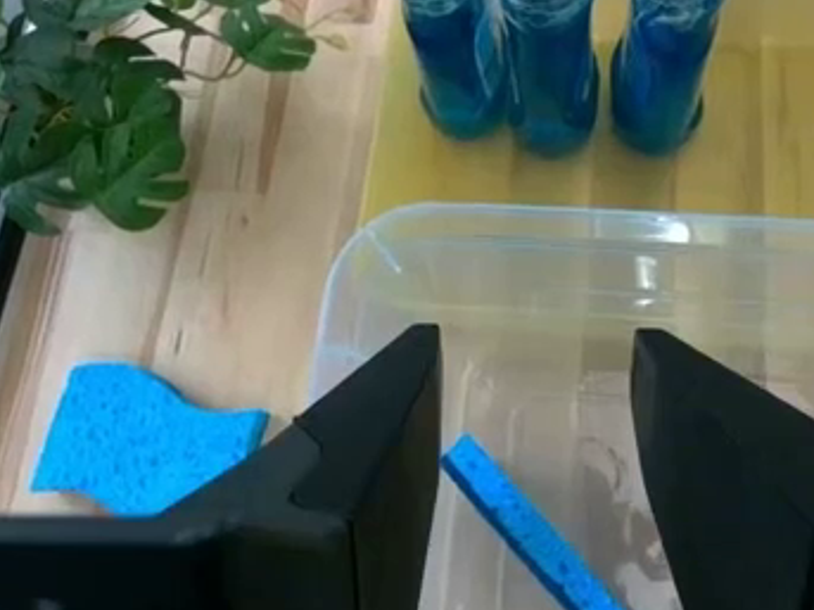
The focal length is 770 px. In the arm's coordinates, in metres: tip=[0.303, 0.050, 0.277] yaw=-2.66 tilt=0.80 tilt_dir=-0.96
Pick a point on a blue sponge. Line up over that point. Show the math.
Blue sponge: pixel (532, 558)
Where the gripper would land: (584, 528)
Offset right in the picture ≈ -0.019 m
Offset up in the picture ≈ -0.016 m
Picture right, in the arm's axes = (cos(yaw), sin(yaw)) = (cos(-2.66), sin(-2.66)) = (-0.886, -0.463)
Picture up, in the arm's axes = (-sin(yaw), cos(yaw)) = (0.463, -0.886)
Move = offset right * picture right + offset up * picture up = -0.019 * (-0.886, -0.463) + (-0.016) * (0.463, -0.886) = (0.009, 0.023) m
Goal = tip + move = (0.303, 0.050) + (0.009, 0.023) = (0.312, 0.073) m
Distance to move = sqrt(0.009^2 + 0.023^2) = 0.025 m
Lined up already (within 0.02 m)? 0.025 >= 0.02, so no
